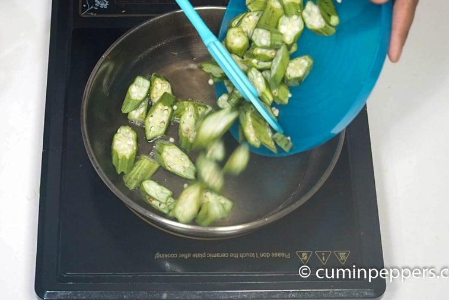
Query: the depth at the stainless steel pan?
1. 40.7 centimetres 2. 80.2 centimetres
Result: 2. 80.2 centimetres
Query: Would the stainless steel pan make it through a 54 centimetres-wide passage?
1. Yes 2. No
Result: 1. Yes
